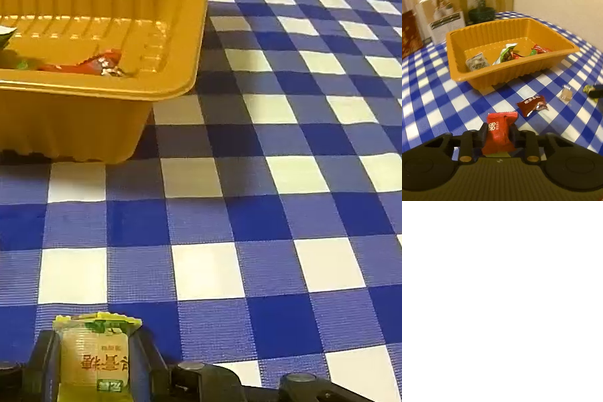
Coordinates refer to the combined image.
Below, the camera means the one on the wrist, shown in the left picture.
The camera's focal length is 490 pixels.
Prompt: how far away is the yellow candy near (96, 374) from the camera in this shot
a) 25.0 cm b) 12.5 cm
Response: b

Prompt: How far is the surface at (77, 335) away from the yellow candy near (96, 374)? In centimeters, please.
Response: 1.2 cm

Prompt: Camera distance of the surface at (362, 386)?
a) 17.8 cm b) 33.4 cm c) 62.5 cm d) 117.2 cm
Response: a

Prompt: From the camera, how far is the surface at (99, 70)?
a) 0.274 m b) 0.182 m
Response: a

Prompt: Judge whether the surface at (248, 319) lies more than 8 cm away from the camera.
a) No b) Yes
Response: b

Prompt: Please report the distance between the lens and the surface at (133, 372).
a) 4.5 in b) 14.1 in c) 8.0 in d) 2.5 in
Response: a

